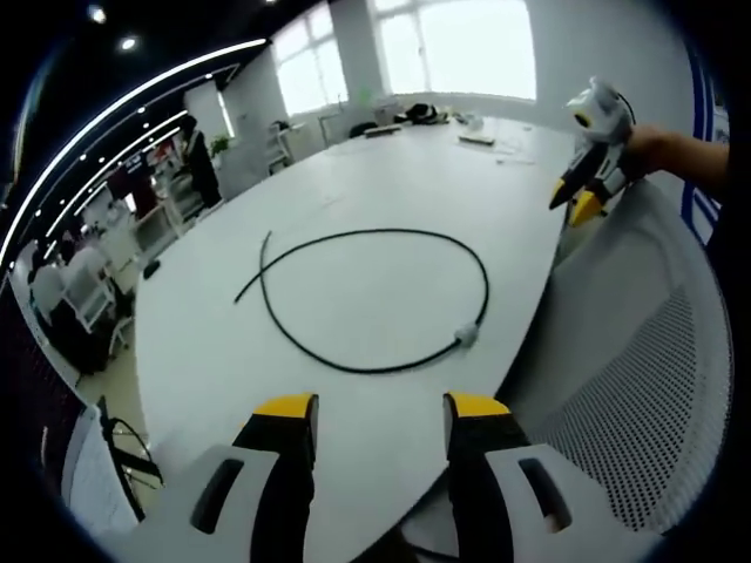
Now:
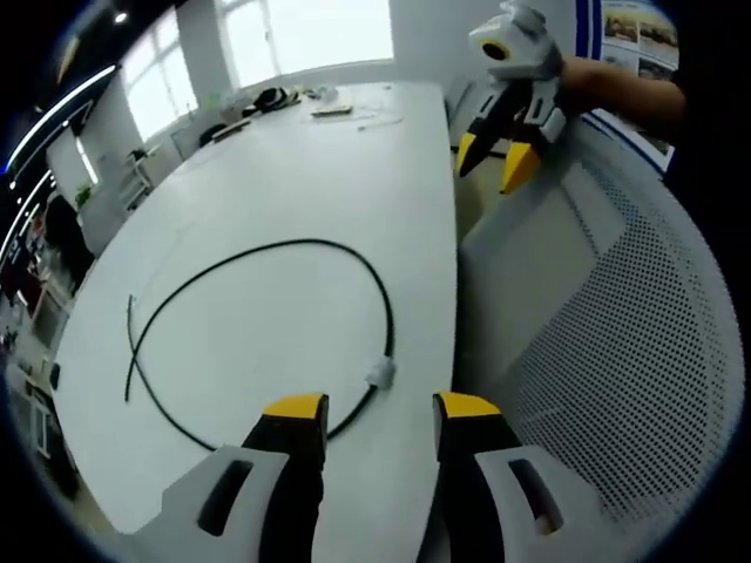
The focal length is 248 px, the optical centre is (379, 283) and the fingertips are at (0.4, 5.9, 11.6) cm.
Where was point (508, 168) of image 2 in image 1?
[576, 209]
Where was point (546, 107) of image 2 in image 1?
[610, 166]
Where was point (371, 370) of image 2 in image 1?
[460, 327]
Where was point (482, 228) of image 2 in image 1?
[571, 260]
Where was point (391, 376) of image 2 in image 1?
[473, 339]
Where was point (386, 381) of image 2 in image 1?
[469, 341]
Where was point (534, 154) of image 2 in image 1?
[597, 202]
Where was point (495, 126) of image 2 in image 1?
[579, 177]
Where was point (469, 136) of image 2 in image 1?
[560, 182]
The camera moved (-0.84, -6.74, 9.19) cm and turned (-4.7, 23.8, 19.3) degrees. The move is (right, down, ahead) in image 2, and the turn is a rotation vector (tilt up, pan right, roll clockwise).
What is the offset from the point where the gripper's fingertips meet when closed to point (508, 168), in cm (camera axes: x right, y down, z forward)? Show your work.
In image 1: (576, 209)
Lens distortion: too large to triangulate
Estimated depth ≈ 17.1 cm
Right of the camera ≈ 10.8 cm
Down from the camera ≈ -9.6 cm
From the fingertips = (right, down, depth) - fingertips = (10.8, -9.6, 17.1) - (0.4, 5.9, 11.6) = (10.4, -15.5, 5.5) cm
Between the fingers? no
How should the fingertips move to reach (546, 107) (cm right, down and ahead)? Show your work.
In image 1: (610, 166)
Lens distortion: too large to triangulate
Estimated depth ≈ 13.5 cm
Right of the camera ≈ 14.3 cm
Down from the camera ≈ -15.1 cm
From the fingertips = (right, down, depth) - fingertips = (14.3, -15.1, 13.5) - (0.4, 5.9, 11.6) = (13.9, -21.0, 1.9) cm
Between the fingers? no
